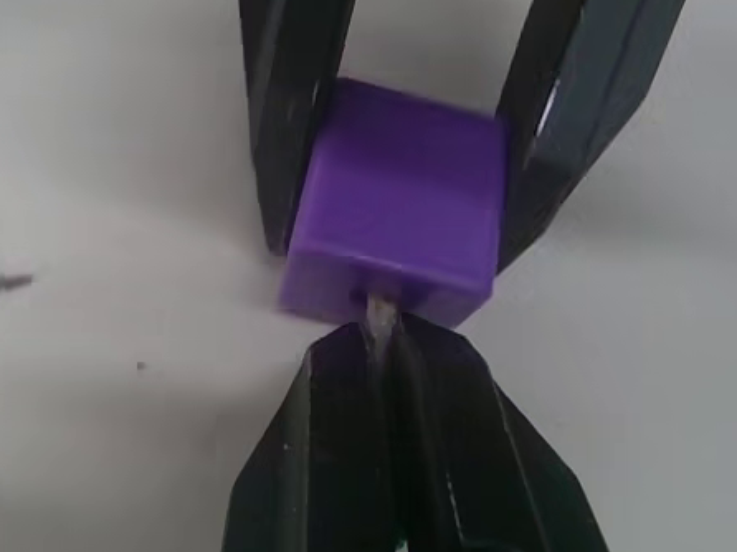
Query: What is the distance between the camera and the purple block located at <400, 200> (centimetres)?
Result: 9.4 cm or so.
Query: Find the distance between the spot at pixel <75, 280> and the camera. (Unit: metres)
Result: That's 0.107 m.
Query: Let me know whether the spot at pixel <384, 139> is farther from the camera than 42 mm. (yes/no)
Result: yes
